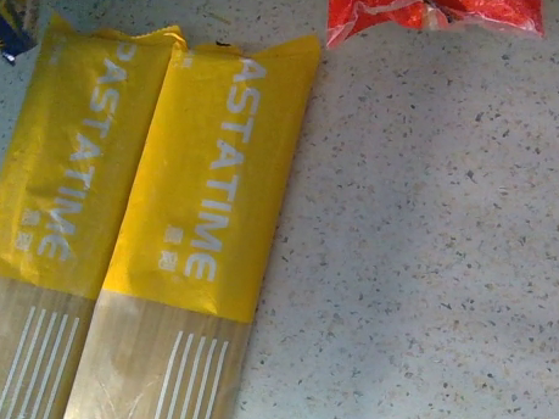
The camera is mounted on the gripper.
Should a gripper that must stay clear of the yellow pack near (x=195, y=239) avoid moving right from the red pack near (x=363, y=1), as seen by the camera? No
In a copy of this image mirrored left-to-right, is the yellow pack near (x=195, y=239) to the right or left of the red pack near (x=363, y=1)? Right
